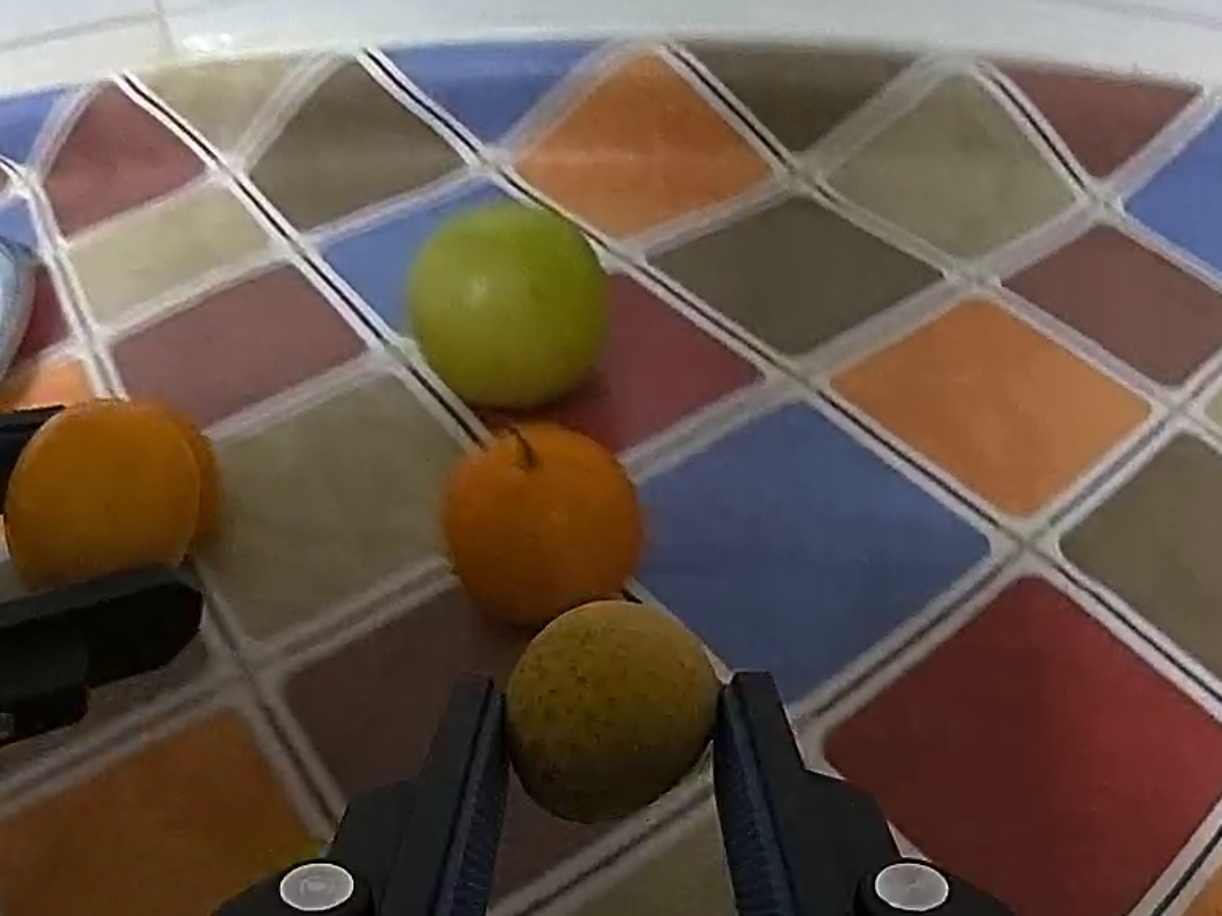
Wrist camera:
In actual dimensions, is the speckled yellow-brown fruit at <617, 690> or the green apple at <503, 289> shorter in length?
the speckled yellow-brown fruit
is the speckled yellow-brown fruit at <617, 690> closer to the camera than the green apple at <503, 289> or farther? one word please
closer
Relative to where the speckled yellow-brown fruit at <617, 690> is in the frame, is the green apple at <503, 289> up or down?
up
